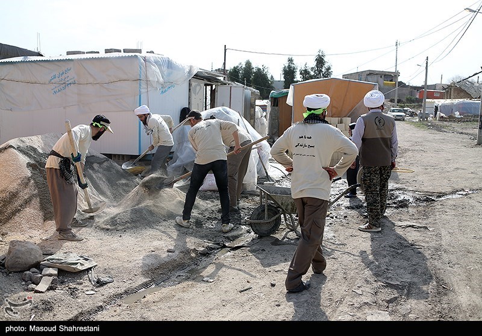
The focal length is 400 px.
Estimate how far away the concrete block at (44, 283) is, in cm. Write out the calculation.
Opposite edges: (50, 276), (38, 292)
Actual size ≈ 18.8 cm
Size in pixels = √((50 - 38)² + (292 - 276)²) = 20 px
Distance from the camera = focal length × actual size / size in pixels = 400 × 18.8 / 20 = 376.0 cm
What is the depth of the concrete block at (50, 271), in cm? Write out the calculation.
Opposite edges: (41, 271), (58, 272)
Actual size ≈ 16.1 cm
Size in pixels = √((58 - 41)² + (272 - 271)²) = 17 px
Distance from the camera = focal length × actual size / size in pixels = 400 × 16.1 / 17 = 378.8 cm
